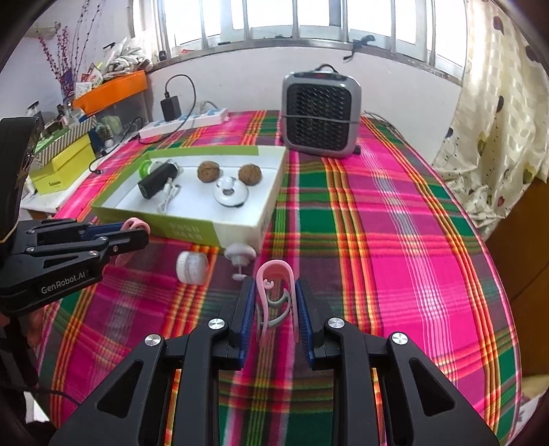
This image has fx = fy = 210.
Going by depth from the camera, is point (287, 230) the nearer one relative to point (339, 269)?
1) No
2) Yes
1) No
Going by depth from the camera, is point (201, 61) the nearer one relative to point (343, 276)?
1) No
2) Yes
1) No
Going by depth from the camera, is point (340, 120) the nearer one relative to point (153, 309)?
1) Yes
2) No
2) No
